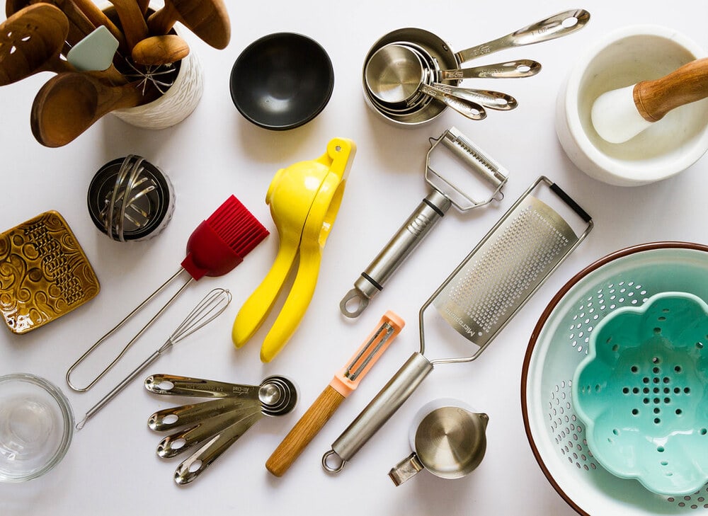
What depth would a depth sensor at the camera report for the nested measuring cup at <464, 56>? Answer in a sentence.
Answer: The distance between the lens and the nested measuring cup at <464, 56> is 763 mm.
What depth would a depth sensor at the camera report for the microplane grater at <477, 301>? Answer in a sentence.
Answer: The picture puts the microplane grater at <477, 301> at a depth of 794 mm.
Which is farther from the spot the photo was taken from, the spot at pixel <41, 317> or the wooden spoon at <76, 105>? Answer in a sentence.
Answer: Between the spot at pixel <41, 317> and the wooden spoon at <76, 105>, the greater distance from the camera belongs to the spot at pixel <41, 317>.
